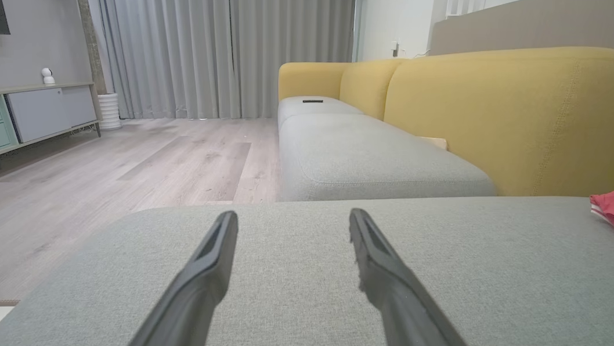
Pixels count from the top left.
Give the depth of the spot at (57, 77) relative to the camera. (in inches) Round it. 98in.
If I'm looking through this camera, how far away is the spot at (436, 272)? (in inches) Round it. 13in.
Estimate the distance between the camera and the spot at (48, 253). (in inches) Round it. 36in.
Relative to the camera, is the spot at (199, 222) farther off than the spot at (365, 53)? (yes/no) No.
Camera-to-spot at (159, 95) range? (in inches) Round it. 142in.
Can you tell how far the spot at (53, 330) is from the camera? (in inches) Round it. 10in.
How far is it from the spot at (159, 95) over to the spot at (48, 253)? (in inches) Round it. 124in.
